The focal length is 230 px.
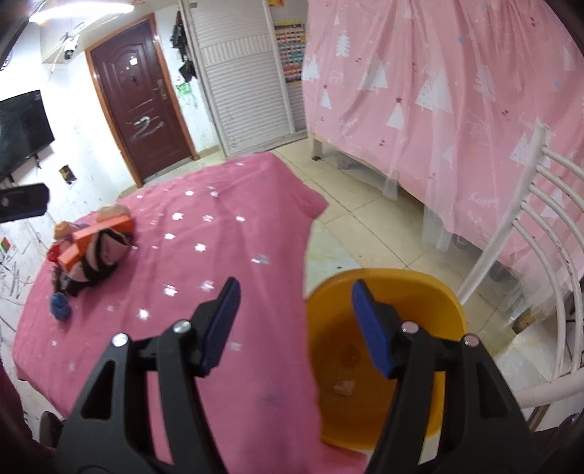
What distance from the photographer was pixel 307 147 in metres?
2.119

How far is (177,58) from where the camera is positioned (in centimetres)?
165.1

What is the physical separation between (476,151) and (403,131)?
40.2cm

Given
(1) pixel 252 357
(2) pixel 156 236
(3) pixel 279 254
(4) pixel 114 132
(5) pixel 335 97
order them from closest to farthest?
(1) pixel 252 357, (3) pixel 279 254, (2) pixel 156 236, (5) pixel 335 97, (4) pixel 114 132

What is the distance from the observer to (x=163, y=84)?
1.805 m

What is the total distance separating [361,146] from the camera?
1249 mm

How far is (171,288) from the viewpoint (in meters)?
0.174

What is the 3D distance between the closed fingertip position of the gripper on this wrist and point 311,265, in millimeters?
994

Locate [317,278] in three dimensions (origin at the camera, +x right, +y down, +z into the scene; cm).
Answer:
(10.3, 23.2, 104.9)

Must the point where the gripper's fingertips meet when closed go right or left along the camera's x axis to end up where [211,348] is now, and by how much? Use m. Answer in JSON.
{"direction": "left", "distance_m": 0.032}

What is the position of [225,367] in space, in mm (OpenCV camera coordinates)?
(-45, 88, 119)

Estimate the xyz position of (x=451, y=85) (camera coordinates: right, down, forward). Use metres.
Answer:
(0.642, -0.597, 0.616)

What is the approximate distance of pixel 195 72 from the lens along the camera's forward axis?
1.474 m

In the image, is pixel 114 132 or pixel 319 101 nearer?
pixel 319 101

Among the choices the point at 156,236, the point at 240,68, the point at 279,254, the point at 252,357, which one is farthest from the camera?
the point at 240,68

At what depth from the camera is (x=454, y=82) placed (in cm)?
59.5

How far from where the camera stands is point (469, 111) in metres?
0.596

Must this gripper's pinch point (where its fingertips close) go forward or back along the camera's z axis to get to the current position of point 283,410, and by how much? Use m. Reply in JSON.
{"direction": "back", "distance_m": 0.032}

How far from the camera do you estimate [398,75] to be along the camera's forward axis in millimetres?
832

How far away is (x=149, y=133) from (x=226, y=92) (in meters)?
1.167

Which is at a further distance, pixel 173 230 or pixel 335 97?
pixel 335 97

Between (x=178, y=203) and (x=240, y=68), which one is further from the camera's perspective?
(x=240, y=68)

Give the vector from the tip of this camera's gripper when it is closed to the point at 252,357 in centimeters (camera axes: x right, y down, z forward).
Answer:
(-2.9, 4.4, -0.6)

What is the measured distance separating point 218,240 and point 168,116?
2688 mm

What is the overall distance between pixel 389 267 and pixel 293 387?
101.5cm

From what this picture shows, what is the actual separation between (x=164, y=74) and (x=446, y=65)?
258.9 cm

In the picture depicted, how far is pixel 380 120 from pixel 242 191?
1.095m
